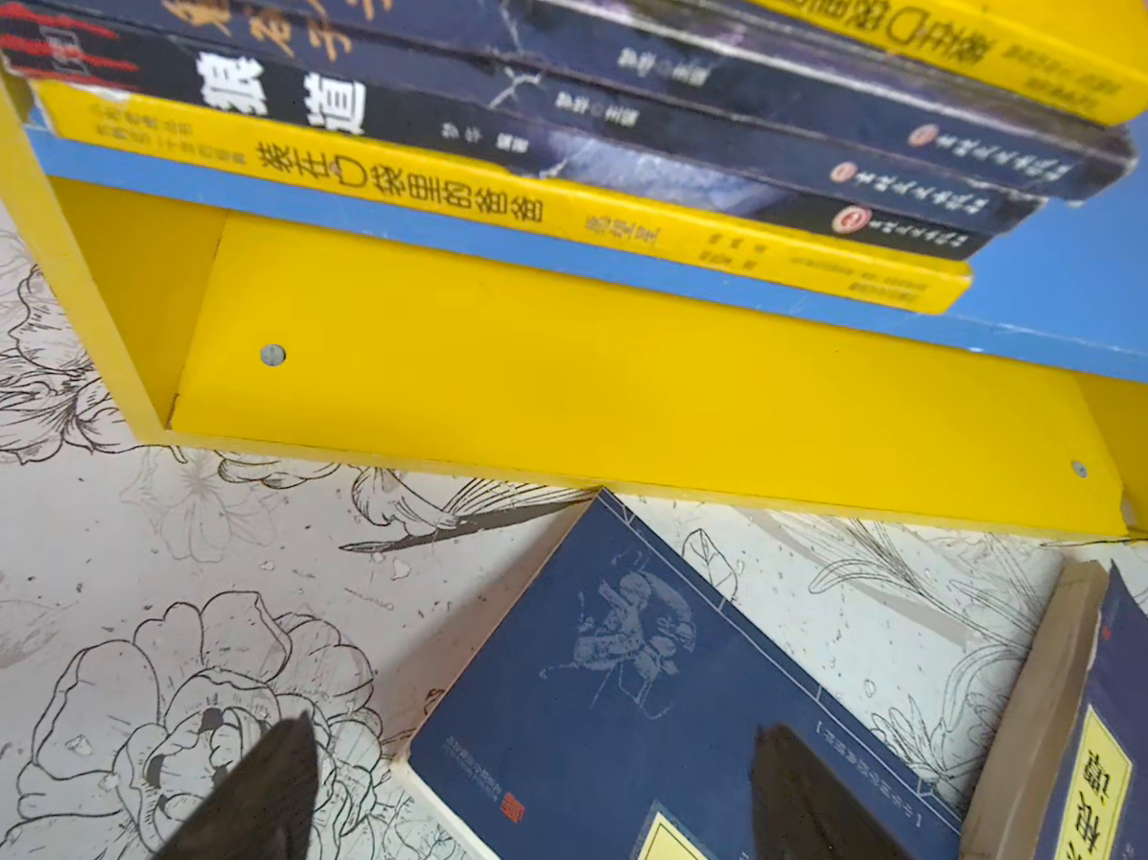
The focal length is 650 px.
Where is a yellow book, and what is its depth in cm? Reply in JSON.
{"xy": [256, 148], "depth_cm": 12.5}
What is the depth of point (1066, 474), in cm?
36.2
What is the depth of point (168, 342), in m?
0.231
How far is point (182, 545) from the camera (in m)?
0.232
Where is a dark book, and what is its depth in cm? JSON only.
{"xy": [78, 48], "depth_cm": 10.7}
